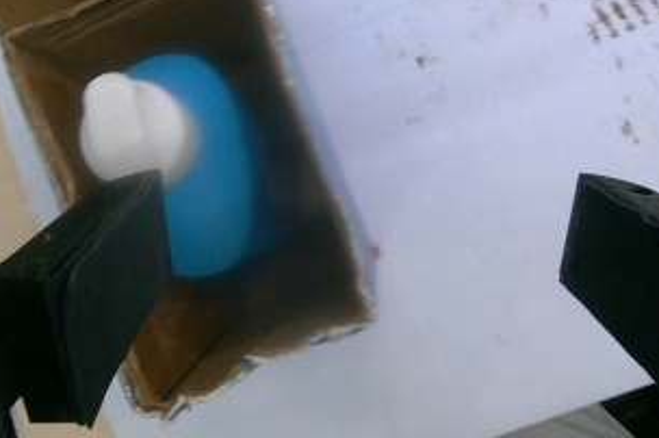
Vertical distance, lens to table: 32.7 centimetres
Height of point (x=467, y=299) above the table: 0.0 centimetres
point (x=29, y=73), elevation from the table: 16.0 centimetres
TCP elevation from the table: 21.3 centimetres
